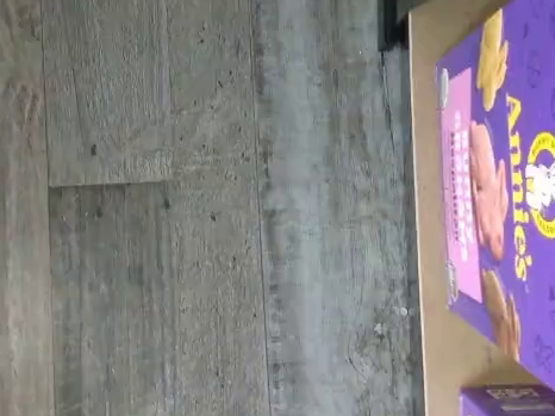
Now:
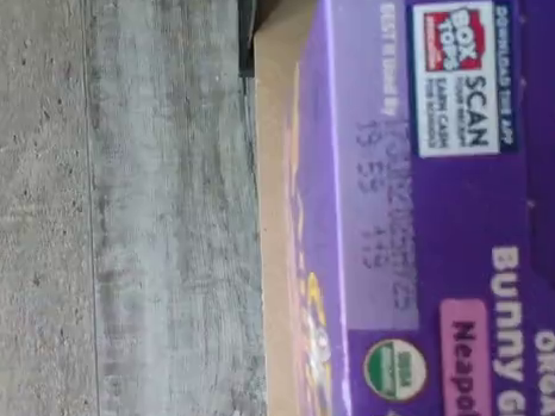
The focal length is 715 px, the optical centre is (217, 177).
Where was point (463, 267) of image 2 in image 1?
out of view
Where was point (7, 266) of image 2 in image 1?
[190, 205]
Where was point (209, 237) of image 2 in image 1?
[354, 183]
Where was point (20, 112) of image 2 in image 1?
[199, 81]
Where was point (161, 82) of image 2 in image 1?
[313, 56]
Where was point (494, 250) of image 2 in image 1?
out of view
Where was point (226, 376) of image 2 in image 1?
[370, 295]
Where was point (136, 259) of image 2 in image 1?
[294, 200]
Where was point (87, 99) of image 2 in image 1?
[253, 71]
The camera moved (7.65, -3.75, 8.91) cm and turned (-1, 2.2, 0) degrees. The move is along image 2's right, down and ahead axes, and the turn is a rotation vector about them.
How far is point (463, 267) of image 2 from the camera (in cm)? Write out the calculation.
Same point in image 1: out of view, so can't triangulate
Estimated depth ≈ 11.5 cm
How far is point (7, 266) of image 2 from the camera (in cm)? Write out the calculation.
Same point in image 1: (190, 205)
Lens distortion: small
With the camera's turn undone = (190, 205) rotated by (1, -2.2, 0) degrees = (162, 193)
Disparity in x = 162 − 7 = 155 px
Pixels from centre = 162 − 217 = -55 px
Depth = (focal length × move right − pixels from centre × move ahead) ÷ disparity = (715 × 7.65 − (-55) × 8.91) ÷ 155 = (5469.75 − (-490.05)) ÷ 155 = 5959.8 ÷ 155 = 38.5 cm
